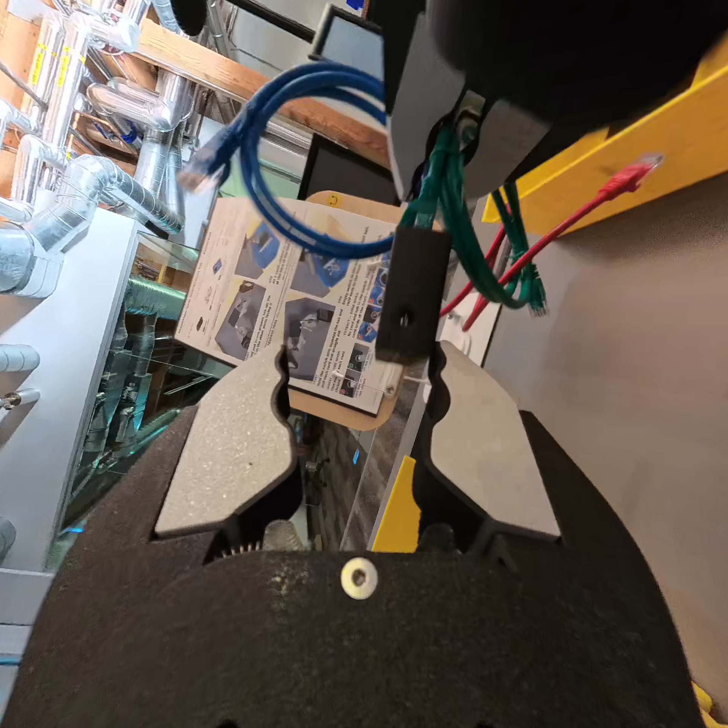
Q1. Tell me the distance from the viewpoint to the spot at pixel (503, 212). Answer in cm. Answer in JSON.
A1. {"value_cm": 20.3}

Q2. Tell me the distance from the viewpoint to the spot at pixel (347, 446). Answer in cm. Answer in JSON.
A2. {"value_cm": 393.3}

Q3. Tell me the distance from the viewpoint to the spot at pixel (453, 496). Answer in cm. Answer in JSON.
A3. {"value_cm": 6.7}

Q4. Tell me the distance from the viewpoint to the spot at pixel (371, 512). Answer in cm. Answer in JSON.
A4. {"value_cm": 260.4}

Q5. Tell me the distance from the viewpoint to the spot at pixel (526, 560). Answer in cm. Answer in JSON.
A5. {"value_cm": 5.6}

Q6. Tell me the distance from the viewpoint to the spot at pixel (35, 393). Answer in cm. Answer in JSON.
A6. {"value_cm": 229.1}

